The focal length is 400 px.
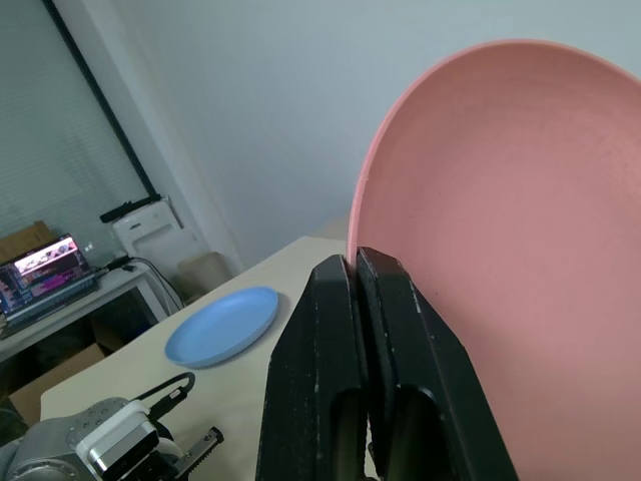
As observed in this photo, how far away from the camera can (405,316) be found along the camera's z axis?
69 millimetres

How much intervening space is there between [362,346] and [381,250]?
0.047m

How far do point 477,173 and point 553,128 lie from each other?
4.2 centimetres

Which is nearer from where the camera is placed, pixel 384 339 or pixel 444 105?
pixel 384 339

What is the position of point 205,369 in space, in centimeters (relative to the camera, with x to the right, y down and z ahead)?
(-15.7, 18.6, 56.9)

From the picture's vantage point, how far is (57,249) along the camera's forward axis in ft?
4.955

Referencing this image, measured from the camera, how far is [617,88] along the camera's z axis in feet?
0.476

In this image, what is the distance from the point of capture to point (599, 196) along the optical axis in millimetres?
150

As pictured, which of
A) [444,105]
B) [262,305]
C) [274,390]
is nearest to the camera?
[274,390]

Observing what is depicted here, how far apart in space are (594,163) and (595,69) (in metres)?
0.034

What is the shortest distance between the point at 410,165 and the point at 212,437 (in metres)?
0.294

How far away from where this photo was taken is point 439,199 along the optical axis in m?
0.127

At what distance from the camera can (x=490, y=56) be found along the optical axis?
126 millimetres

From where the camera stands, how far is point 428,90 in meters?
0.118

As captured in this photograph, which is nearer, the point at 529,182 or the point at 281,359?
the point at 281,359

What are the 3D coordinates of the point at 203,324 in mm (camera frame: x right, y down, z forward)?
(-196, 148, 698)

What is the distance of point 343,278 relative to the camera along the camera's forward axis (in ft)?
0.257
